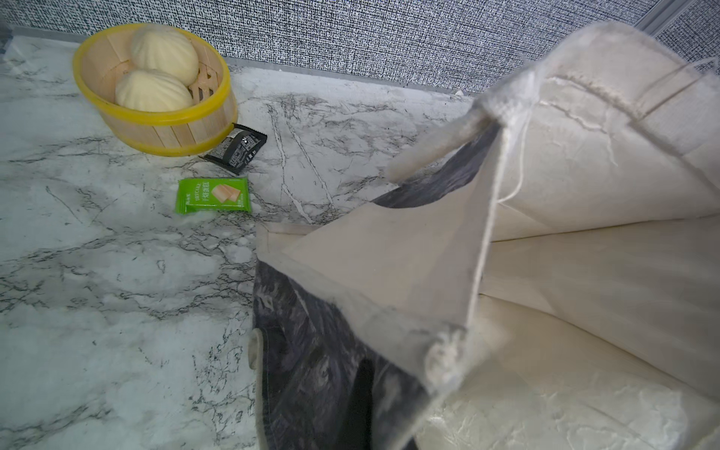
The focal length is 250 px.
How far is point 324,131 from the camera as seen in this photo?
42.9 centimetres

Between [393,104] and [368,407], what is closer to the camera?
[368,407]

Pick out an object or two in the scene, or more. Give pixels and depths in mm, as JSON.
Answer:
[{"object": "green snack packet", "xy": [213, 194], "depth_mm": 319}, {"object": "black sachet", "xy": [235, 150], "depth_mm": 345}]

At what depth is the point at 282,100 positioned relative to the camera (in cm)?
43.1

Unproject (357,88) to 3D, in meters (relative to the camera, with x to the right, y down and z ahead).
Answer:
(-0.018, -0.259, 0.498)

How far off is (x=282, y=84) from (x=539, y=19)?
55.5cm

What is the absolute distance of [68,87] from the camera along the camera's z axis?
13.17 inches

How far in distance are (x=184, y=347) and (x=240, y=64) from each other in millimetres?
433

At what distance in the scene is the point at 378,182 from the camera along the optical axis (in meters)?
0.417

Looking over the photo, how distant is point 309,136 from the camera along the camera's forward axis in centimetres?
41.5

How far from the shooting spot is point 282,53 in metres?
0.473

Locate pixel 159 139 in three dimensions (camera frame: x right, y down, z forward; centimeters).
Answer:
(-25.8, -10.3, 31.2)

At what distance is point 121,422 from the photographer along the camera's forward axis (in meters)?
0.227

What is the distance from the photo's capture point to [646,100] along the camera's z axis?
0.384ft

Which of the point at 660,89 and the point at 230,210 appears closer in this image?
the point at 660,89

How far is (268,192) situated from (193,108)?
0.127 meters

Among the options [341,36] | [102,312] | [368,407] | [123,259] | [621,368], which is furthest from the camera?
[341,36]

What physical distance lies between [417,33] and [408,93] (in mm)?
102
